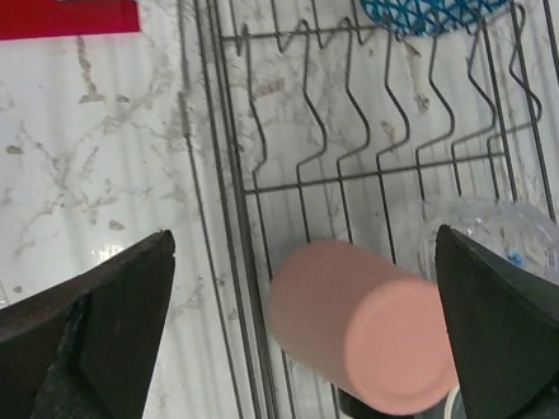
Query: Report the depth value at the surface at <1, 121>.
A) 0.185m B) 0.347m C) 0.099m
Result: B) 0.347m
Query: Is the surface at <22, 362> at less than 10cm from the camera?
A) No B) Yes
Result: B) Yes
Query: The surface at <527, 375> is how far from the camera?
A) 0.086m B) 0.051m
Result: A) 0.086m
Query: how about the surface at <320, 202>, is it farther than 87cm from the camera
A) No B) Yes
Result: A) No
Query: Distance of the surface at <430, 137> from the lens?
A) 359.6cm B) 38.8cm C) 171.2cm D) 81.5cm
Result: B) 38.8cm
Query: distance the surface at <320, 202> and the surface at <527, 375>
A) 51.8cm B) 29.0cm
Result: B) 29.0cm
